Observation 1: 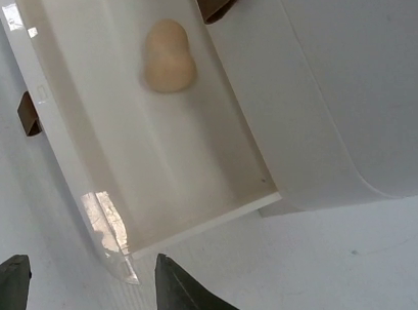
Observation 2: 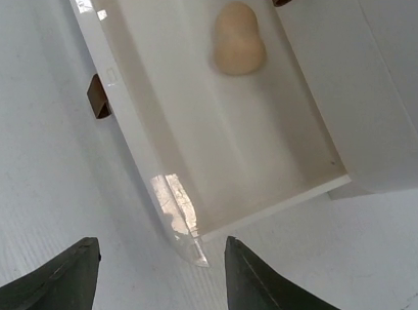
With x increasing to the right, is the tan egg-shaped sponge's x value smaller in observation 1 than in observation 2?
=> yes
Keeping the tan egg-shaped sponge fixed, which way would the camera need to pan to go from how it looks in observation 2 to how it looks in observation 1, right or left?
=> right
